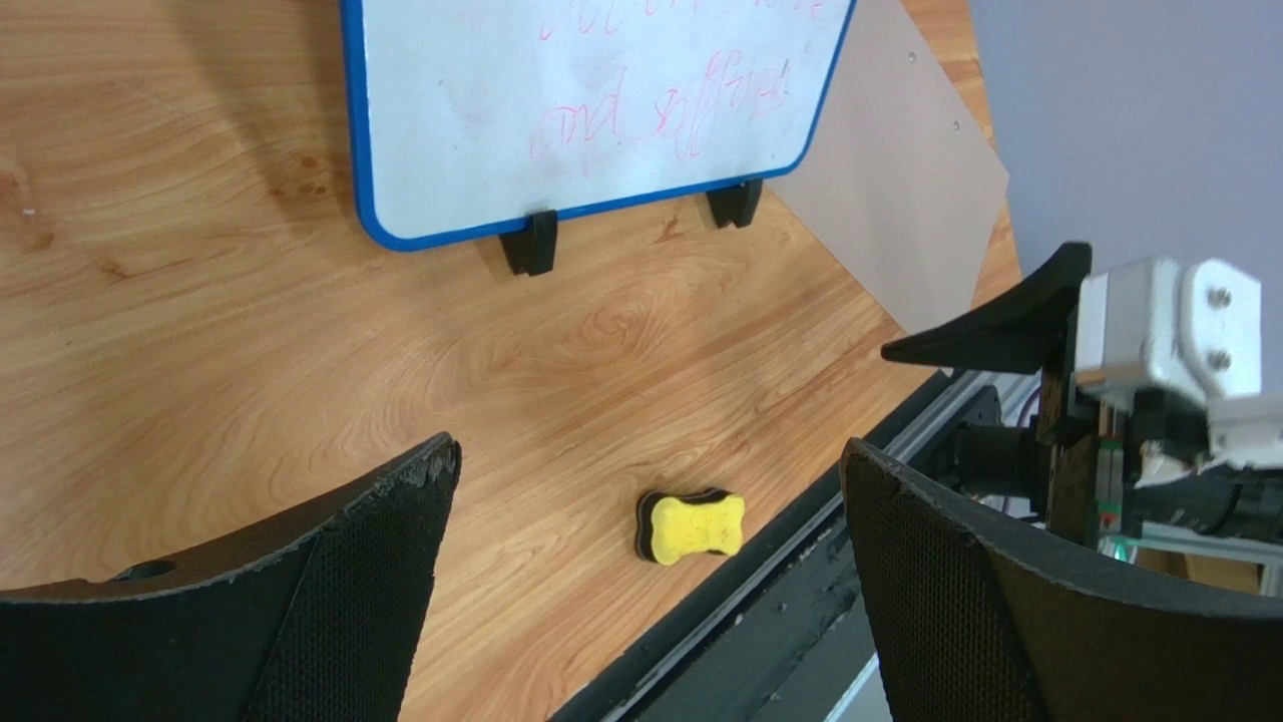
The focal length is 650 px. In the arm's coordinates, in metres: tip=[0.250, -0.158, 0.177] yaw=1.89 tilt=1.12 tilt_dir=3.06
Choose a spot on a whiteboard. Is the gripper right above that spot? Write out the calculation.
Whiteboard: pixel (567, 106)
Where the gripper would land: (397, 439)
Gap right in the picture: about 0.042 m
Gap up in the picture: about 0.141 m
Picture right, in the arm's axes = (cos(yaw), sin(yaw)) = (cos(1.89), sin(1.89)) = (-0.314, 0.949)
Picture up, in the arm's axes = (-sin(yaw), cos(yaw)) = (-0.949, -0.314)
Move = gap right * picture right + gap up * picture up = 0.042 * (-0.314, 0.949) + 0.141 * (-0.949, -0.314) = (-0.147, -0.004) m
New position = tip + move = (0.250, -0.158) + (-0.147, -0.004) = (0.103, -0.162) m
Distance to move = sqrt((-0.147)^2 + (-0.004)^2) = 0.147 m
Lined up (within 0.02 m)? 0.147 >= 0.02, so no
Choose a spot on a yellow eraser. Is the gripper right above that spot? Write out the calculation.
Yellow eraser: pixel (688, 524)
Where the gripper would land: (397, 439)
Gap right in the picture: about 0.158 m
Gap up in the picture: about -0.047 m
Picture right, in the arm's axes = (cos(yaw), sin(yaw)) = (cos(1.89), sin(1.89)) = (-0.314, 0.949)
Picture up, in the arm's axes = (-sin(yaw), cos(yaw)) = (-0.949, -0.314)
Move = gap right * picture right + gap up * picture up = 0.158 * (-0.314, 0.949) + (-0.047) * (-0.949, -0.314) = (-0.005, 0.165) m
New position = tip + move = (0.250, -0.158) + (-0.005, 0.165) = (0.245, 0.007) m
Distance to move = sqrt((-0.005)^2 + 0.165^2) = 0.165 m
Lined up (within 0.02 m)? 0.165 >= 0.02, so no
